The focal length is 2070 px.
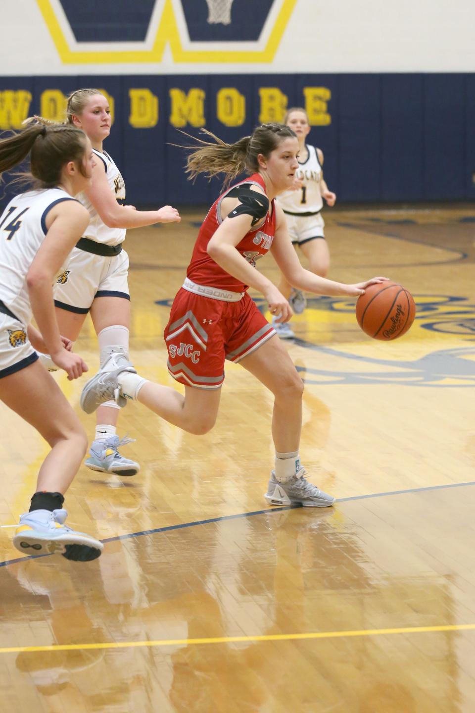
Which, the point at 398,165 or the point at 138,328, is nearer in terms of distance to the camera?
the point at 138,328

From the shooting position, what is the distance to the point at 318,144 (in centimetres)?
3272

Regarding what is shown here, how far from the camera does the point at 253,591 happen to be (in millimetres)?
7109

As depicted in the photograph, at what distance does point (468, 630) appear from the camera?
644 cm

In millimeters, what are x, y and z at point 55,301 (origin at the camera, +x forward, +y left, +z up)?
(10047, 885, 268)

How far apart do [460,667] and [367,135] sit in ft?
90.3

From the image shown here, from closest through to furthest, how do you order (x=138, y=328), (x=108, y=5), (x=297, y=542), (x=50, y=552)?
(x=50, y=552), (x=297, y=542), (x=138, y=328), (x=108, y=5)

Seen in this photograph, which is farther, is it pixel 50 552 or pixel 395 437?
pixel 395 437

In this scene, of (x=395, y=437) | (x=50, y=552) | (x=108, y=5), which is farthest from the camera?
(x=108, y=5)

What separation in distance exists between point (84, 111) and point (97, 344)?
239 inches

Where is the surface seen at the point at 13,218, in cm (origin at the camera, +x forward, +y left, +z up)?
(703, 76, 47)

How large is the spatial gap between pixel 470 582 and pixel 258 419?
4609mm

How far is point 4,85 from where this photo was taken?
30.6 m

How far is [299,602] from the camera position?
22.7 ft

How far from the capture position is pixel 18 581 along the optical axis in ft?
24.0

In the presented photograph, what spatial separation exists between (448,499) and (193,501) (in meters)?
1.11

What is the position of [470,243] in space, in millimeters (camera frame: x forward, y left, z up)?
(27234, -3065, 1482)

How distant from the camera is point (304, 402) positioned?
1252 centimetres

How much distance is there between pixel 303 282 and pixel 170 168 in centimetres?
2345

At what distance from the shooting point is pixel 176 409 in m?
8.75

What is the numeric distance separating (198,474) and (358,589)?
9.08 feet

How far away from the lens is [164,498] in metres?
9.12

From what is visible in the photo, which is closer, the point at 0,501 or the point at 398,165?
the point at 0,501
